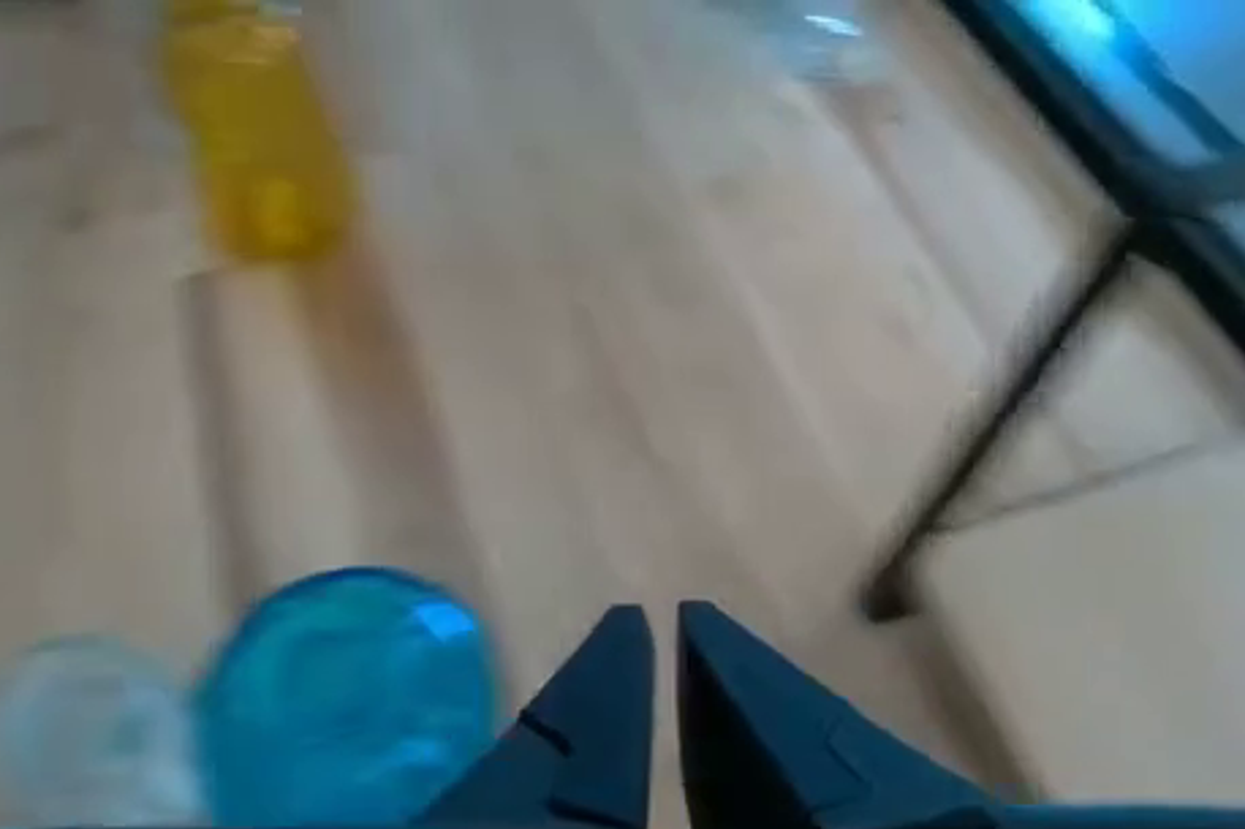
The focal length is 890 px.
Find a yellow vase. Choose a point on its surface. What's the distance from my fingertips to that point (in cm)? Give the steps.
Where the fingertips would meet: pixel (662, 640), depth ≈ 10.9 cm
Yellow vase: pixel (267, 150), depth ≈ 33.3 cm
Forward = object depth − fingertip depth = 33.3 − 10.9 = 22.4 cm
Right of the fingertips ≈ -12.8 cm
Down from the fingertips ≈ -14.7 cm
Straight-line distance = √(forward² + right² + down²) = √(22.4² + (-12.8)² + (-14.7)²) = 29.7 cm
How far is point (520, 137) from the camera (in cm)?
41.1
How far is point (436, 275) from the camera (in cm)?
36.9
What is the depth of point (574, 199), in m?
0.393
